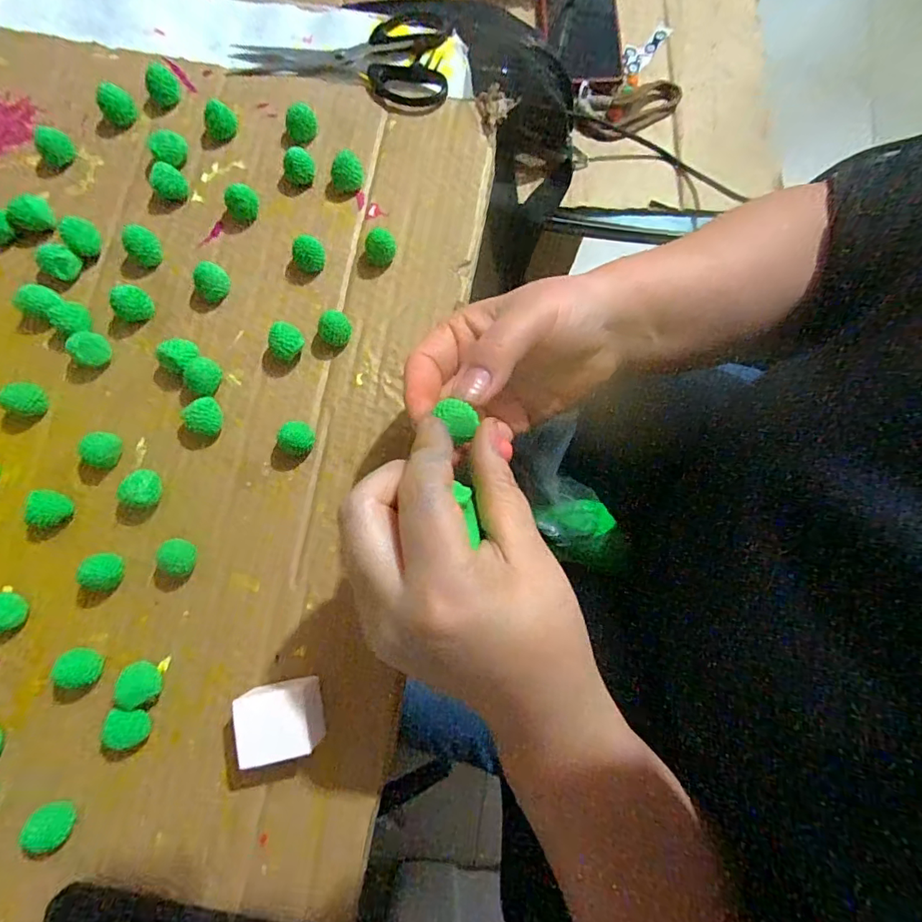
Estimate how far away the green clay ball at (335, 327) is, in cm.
29.0
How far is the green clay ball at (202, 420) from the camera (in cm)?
27.9
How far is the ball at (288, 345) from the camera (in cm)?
28.9
